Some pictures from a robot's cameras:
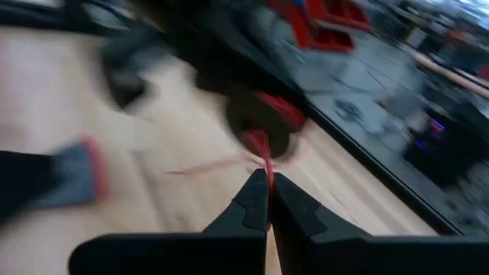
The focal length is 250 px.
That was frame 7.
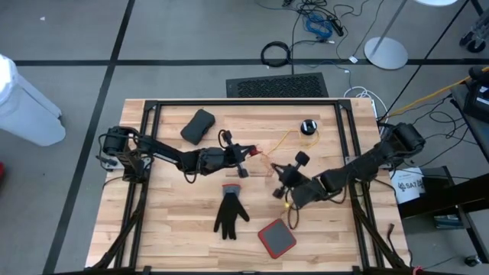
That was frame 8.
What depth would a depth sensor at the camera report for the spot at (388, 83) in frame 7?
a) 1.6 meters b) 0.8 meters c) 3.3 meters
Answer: c) 3.3 meters
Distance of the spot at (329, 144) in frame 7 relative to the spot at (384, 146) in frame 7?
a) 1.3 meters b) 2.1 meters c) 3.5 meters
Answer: b) 2.1 meters
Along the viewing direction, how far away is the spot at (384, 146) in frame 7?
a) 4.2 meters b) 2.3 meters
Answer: b) 2.3 meters
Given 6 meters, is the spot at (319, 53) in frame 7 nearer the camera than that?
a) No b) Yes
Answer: b) Yes
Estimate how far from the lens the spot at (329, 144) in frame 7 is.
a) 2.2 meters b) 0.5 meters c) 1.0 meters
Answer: b) 0.5 meters
